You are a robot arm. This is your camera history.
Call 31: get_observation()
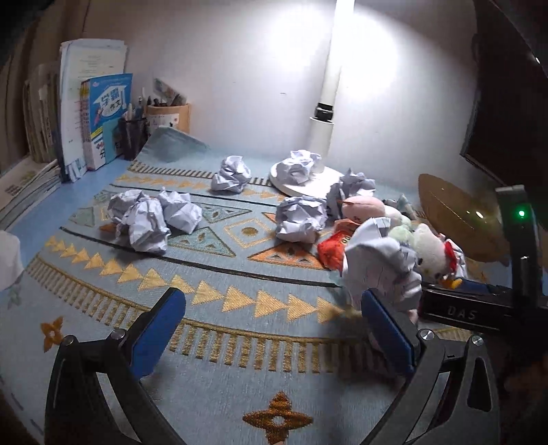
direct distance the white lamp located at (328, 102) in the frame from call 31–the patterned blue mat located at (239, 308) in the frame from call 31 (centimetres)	41.3
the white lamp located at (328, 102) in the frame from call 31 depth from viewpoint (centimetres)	37.5
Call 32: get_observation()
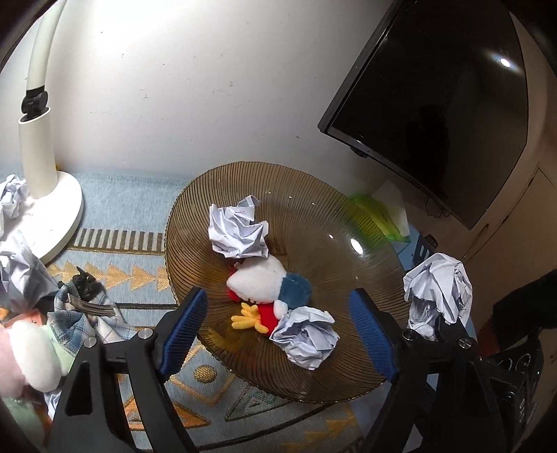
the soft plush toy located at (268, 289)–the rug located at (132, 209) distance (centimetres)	22.7
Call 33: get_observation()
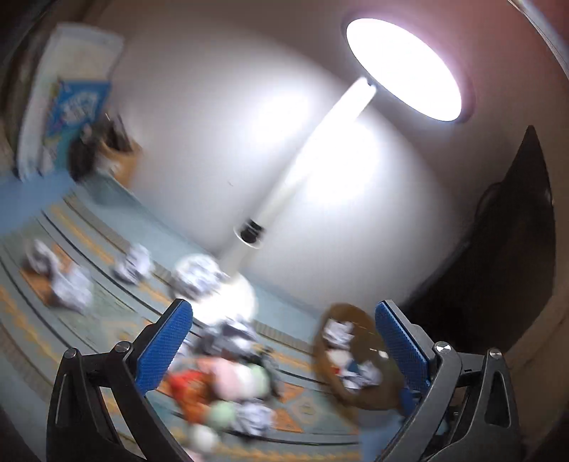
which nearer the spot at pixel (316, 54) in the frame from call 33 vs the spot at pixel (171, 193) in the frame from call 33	spot at pixel (316, 54) in the frame from call 33
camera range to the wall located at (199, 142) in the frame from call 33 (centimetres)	36.8
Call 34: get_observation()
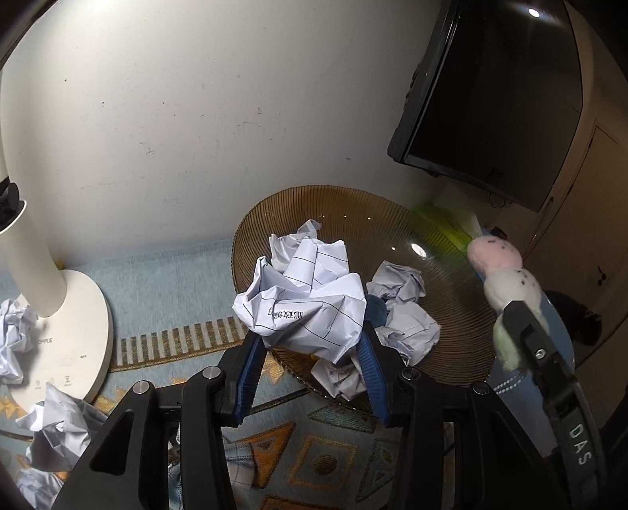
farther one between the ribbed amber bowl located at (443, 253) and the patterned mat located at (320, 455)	ribbed amber bowl
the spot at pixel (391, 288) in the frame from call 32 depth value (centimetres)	27.3
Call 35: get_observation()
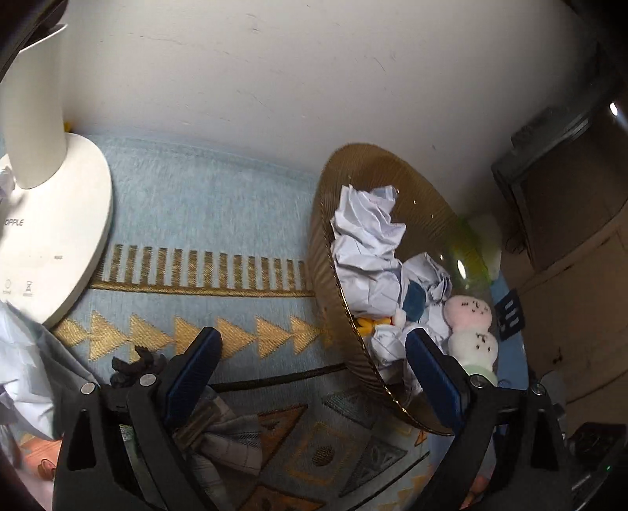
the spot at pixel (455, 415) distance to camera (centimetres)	5.8
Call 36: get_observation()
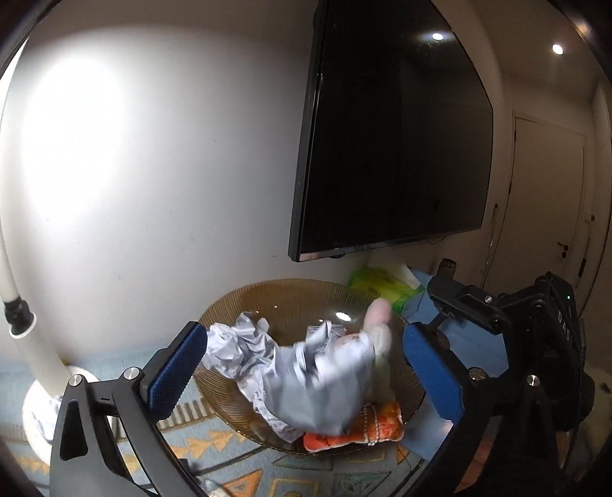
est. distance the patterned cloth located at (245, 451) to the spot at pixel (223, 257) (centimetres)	26.3
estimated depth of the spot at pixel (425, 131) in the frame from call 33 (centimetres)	31.6
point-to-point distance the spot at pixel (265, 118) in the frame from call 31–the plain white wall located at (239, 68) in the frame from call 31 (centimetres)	13.9
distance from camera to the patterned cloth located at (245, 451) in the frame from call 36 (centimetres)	18.9
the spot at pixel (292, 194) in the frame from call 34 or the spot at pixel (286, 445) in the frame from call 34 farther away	spot at pixel (292, 194) in the frame from call 34
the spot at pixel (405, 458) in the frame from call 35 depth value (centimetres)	20.2
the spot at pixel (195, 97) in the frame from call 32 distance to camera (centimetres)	25.5
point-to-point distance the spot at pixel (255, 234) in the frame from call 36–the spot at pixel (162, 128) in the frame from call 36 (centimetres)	20.7
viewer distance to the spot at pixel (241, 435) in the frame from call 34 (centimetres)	14.4
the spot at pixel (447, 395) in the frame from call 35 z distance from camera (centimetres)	6.7
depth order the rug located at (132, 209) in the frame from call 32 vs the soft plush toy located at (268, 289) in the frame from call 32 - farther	rug
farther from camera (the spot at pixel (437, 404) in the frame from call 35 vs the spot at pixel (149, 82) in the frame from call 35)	spot at pixel (149, 82) in the frame from call 35
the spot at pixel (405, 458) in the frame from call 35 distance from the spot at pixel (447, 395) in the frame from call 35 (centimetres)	23.6
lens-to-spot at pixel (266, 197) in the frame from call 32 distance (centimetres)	31.6
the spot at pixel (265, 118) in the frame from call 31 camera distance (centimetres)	45.4
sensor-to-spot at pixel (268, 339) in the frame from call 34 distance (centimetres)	10.8
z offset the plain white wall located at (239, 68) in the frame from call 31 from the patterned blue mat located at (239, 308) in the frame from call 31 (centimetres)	17.3
